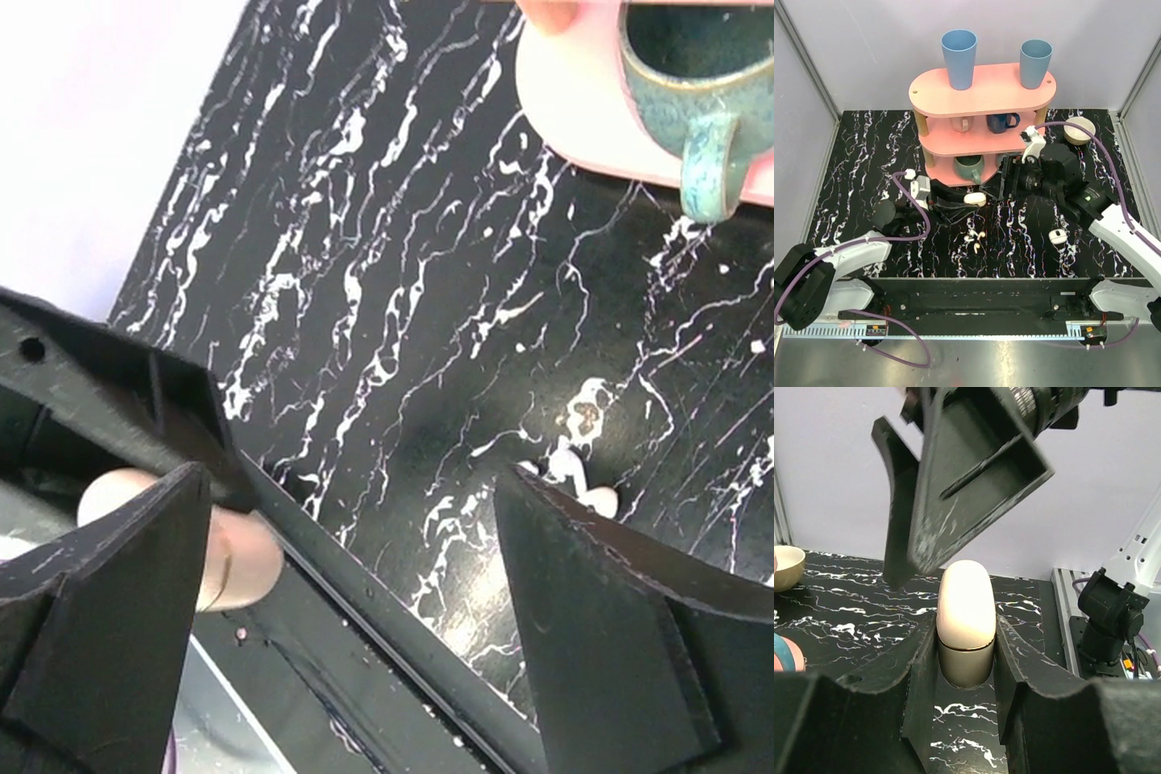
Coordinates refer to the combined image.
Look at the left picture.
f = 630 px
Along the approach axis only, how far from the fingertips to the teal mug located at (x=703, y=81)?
19.3 cm
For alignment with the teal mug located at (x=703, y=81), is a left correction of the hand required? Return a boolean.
False
